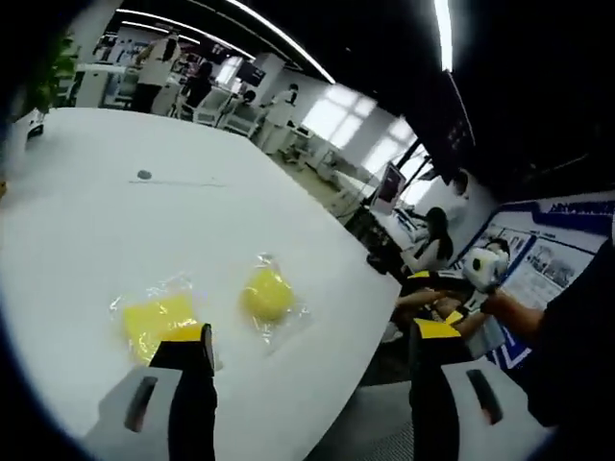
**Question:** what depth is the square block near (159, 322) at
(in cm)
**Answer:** Somewhere near 15.1 cm.

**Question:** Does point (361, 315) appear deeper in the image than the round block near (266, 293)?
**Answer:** yes

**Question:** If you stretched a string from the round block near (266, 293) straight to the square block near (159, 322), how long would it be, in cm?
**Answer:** I get 16.2 cm.

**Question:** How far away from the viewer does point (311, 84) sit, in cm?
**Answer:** Somewhere near 481.2 cm.

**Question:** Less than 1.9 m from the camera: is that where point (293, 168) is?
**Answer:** no

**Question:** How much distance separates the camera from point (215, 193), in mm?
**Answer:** About 474 mm.

